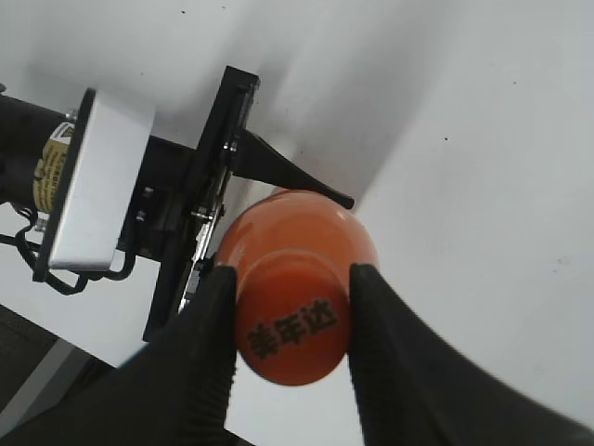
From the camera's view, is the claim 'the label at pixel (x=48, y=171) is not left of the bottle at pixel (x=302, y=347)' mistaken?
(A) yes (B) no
(A)
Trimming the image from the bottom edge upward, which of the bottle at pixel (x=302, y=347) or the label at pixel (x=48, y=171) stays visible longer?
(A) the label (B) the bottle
(A)
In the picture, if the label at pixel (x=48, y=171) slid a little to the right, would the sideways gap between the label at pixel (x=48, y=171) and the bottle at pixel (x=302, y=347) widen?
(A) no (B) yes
(A)
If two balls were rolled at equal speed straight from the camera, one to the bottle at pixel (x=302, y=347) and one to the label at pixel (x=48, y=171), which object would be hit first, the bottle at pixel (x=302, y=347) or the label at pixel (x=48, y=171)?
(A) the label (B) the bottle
(B)
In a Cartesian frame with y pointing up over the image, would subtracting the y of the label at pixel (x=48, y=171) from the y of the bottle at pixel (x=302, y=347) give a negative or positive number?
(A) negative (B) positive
(A)
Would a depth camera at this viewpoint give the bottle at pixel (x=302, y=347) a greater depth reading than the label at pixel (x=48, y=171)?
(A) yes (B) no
(B)
